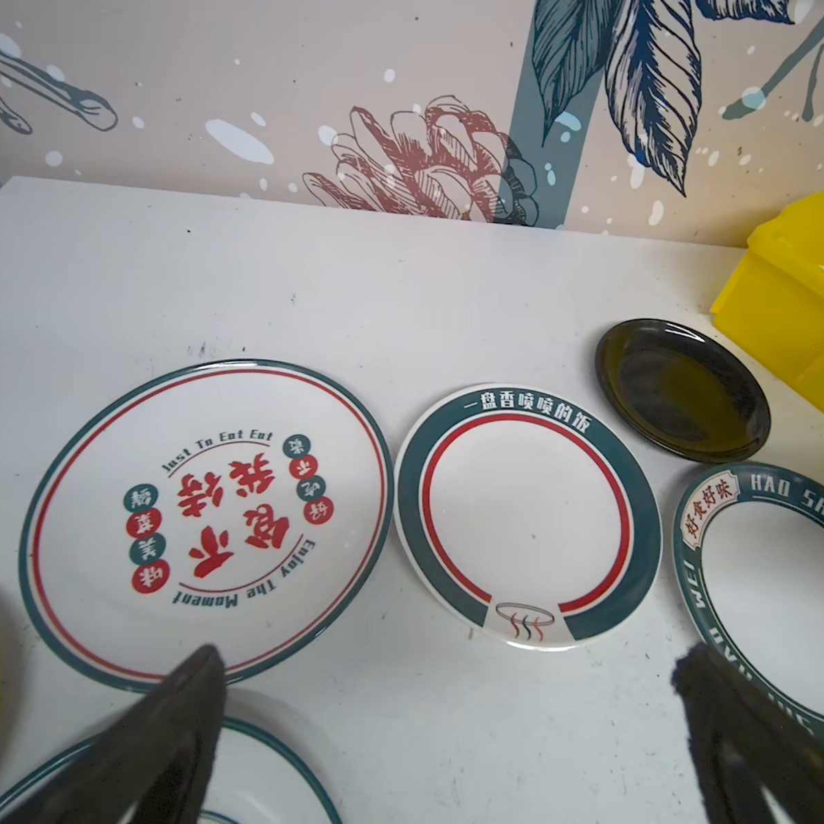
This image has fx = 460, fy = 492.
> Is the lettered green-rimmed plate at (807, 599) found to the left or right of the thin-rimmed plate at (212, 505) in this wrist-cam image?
right
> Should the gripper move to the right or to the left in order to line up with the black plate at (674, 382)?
right
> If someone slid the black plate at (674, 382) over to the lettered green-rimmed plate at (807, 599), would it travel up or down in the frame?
down
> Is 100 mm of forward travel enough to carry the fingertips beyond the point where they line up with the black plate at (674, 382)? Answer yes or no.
No.
